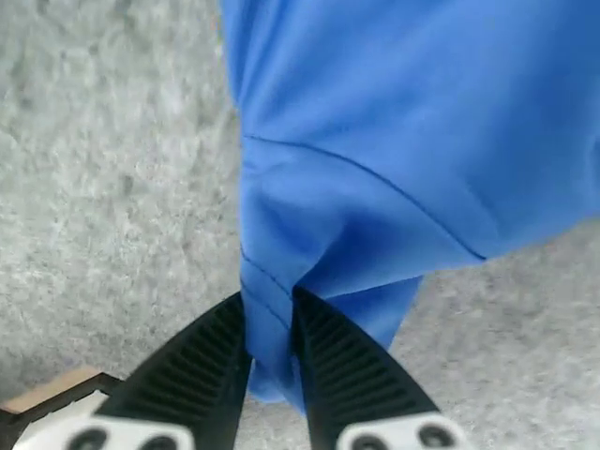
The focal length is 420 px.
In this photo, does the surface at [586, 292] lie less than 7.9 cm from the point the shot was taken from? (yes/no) No.
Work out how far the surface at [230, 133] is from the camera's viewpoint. 15.9 cm.
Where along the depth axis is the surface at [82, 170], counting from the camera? 16.5 cm.
